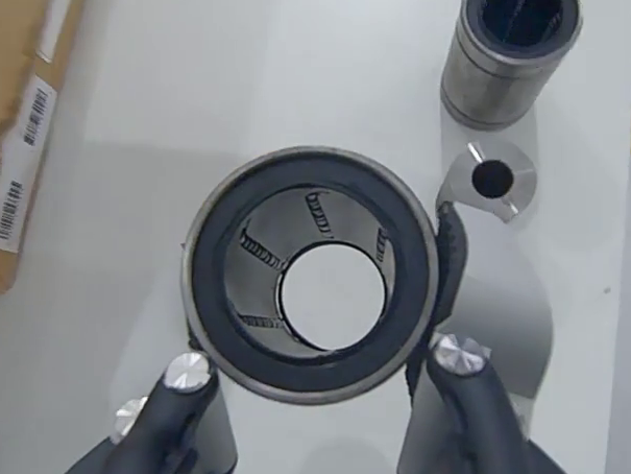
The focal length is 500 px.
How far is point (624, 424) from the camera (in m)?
0.78
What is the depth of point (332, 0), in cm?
29.2
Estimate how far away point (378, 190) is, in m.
0.10
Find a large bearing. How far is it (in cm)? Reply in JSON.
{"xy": [267, 238], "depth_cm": 11.5}
